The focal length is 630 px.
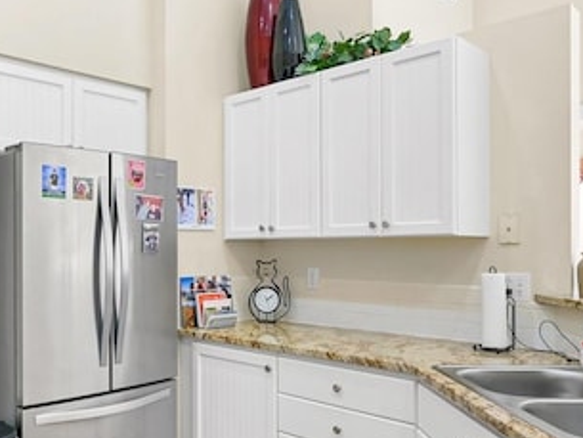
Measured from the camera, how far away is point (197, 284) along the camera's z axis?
3.38 metres

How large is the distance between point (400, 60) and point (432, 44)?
0.15m

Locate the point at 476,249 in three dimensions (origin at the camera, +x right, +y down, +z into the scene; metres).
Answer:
(0.83, 0.15, 3.05)

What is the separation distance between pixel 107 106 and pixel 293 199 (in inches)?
42.3

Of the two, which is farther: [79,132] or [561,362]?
[79,132]

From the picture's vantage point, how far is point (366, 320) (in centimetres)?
341

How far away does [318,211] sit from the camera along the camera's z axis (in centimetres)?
320

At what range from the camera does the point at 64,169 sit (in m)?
2.52

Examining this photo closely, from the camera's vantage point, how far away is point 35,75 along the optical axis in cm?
285

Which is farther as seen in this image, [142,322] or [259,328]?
[259,328]

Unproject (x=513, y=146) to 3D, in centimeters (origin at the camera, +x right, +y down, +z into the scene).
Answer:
(93, -31, 292)

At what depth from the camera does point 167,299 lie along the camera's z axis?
2.97 metres

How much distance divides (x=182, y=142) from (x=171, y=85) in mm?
311

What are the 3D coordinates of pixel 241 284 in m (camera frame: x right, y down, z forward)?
(-0.30, 0.39, 3.70)

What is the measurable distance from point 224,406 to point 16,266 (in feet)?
4.06

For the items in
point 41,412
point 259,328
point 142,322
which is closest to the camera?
point 41,412

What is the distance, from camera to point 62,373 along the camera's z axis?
247cm

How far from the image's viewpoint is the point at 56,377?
8.05ft

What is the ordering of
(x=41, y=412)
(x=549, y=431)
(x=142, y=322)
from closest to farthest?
(x=549, y=431)
(x=41, y=412)
(x=142, y=322)

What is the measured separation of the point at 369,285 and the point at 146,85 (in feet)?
5.25

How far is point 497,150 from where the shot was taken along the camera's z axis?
117 inches

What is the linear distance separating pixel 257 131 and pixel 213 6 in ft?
2.66
